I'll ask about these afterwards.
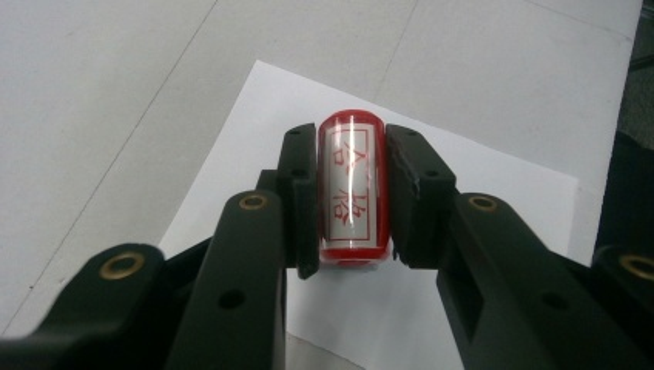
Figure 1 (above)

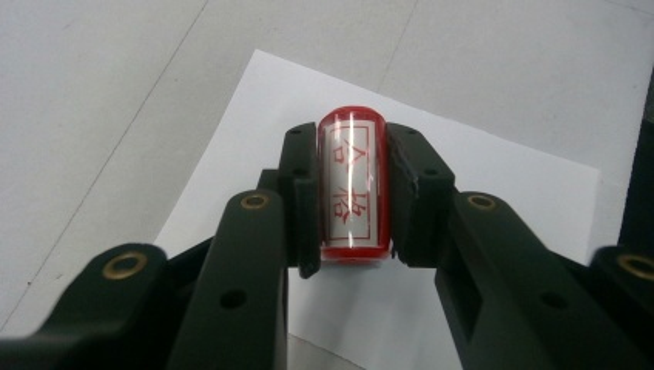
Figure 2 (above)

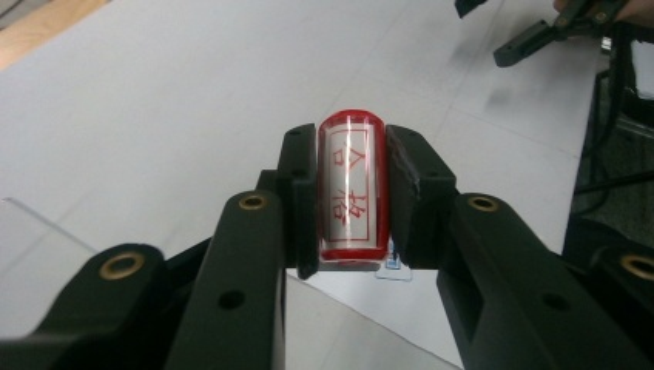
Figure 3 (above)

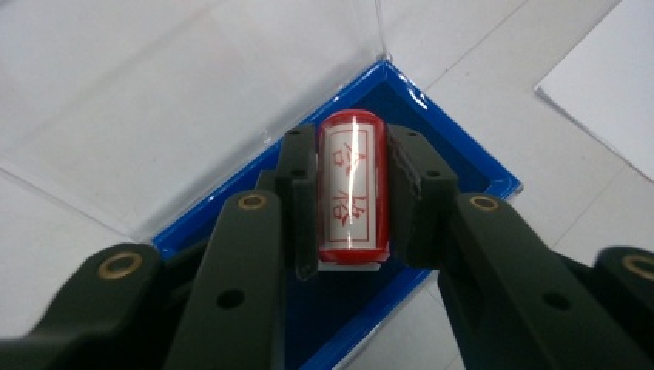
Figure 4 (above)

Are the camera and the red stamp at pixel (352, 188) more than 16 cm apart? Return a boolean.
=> False
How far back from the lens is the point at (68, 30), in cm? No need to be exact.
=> The point at (68, 30) lies at roughly 18 cm from the camera.
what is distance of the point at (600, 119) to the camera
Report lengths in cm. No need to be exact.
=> The point at (600, 119) is at a depth of 16 cm.
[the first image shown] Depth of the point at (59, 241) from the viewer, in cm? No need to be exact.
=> The camera is separated from the point at (59, 241) by 13 cm.
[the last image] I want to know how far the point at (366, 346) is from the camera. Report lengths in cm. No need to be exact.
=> The camera is separated from the point at (366, 346) by 14 cm.
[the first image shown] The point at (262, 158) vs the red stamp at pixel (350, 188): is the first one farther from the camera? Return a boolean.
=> True
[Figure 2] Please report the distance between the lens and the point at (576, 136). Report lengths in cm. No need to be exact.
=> The camera depth at the point at (576, 136) is 14 cm.
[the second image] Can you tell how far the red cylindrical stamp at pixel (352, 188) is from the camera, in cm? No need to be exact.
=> The range from the camera to the red cylindrical stamp at pixel (352, 188) is 10 cm.
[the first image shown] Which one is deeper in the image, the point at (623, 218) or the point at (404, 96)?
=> Comparing how far the point at (404, 96) and the point at (623, 218) are from the camera, the farther is the point at (623, 218).
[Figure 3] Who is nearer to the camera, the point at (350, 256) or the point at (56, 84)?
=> For the point at (350, 256) versus the point at (56, 84), closer to the camera is the point at (350, 256).
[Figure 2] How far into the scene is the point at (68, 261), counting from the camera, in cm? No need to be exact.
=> The photo places the point at (68, 261) at a depth of 13 cm.
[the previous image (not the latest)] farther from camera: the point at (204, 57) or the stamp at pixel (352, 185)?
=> Comparing the point at (204, 57) with the stamp at pixel (352, 185), the object at greater depth is the point at (204, 57).
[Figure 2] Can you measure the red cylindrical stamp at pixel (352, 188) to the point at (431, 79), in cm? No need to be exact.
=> The point at (431, 79) lies at a distance from the red cylindrical stamp at pixel (352, 188) of about 8 cm.
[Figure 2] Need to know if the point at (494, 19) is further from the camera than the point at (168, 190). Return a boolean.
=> True
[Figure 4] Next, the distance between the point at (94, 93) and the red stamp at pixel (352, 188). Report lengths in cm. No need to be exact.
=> The real-world distance between the point at (94, 93) and the red stamp at pixel (352, 188) is approximately 15 cm.
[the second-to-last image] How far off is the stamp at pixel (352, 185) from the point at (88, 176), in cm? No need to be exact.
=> The point at (88, 176) and the stamp at pixel (352, 185) sit about 25 cm from each other.
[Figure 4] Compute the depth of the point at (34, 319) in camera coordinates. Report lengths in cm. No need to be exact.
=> The point at (34, 319) appears at a camera distance of 14 cm.
